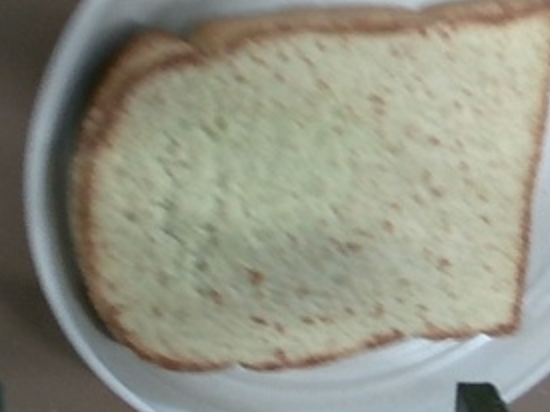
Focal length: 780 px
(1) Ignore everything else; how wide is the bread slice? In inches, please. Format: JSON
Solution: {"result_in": 5.6}
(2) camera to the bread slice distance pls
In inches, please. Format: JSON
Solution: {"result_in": 8.8}
